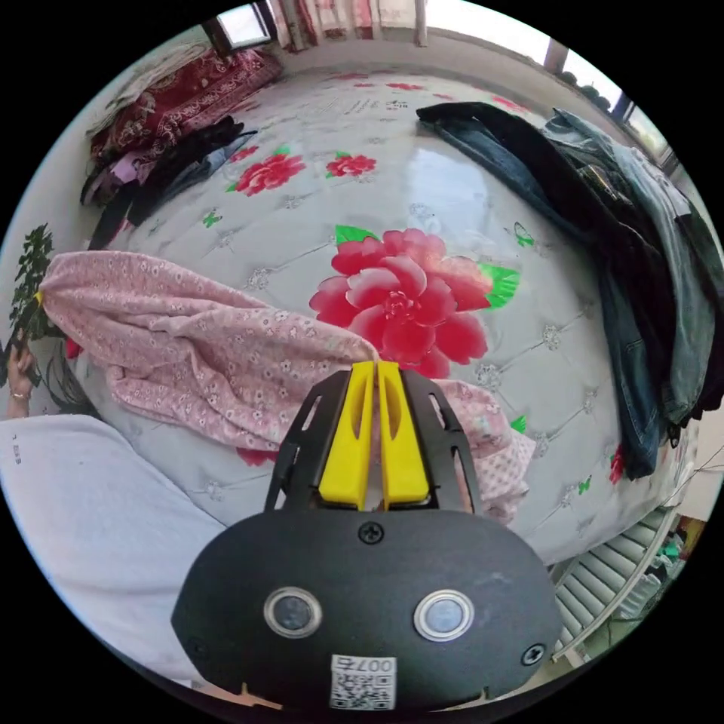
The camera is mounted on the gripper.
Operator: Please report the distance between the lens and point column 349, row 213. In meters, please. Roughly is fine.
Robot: Roughly 0.23 m from the viewpoint.
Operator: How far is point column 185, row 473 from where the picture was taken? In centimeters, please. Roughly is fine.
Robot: It's 21 cm away.
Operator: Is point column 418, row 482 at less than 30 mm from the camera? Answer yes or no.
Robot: No.
